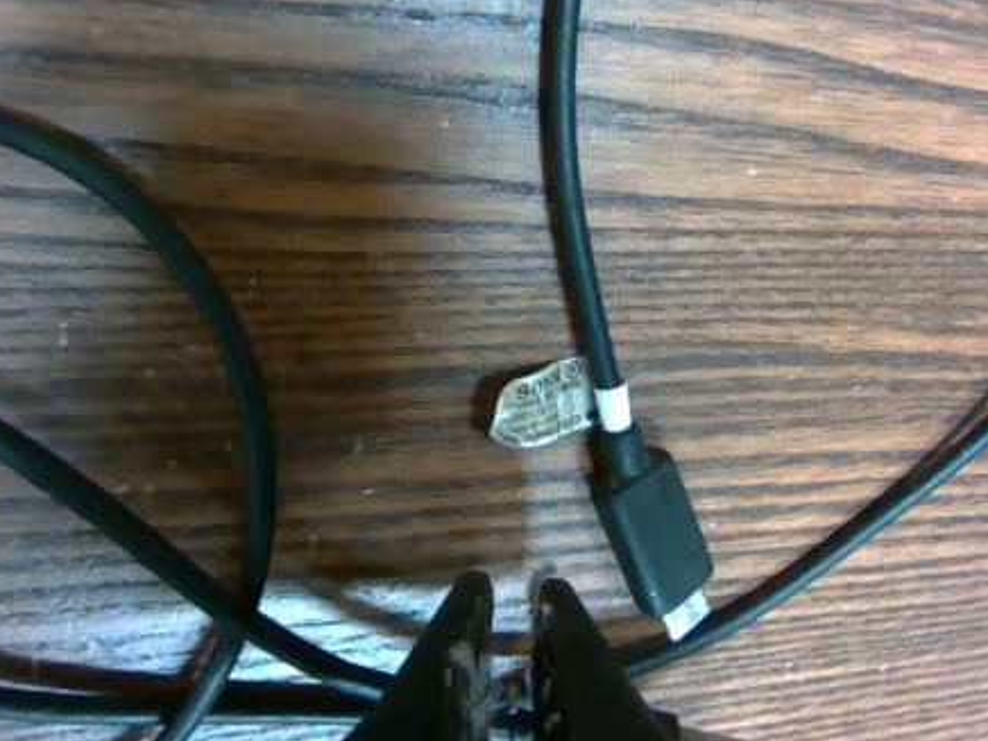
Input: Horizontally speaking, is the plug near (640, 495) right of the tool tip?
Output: yes
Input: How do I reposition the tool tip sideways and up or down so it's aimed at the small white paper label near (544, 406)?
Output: right: 0.1 in and up: 1.0 in
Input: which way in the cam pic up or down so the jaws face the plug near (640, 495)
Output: up
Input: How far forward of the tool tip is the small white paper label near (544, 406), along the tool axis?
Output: ~0.5 in
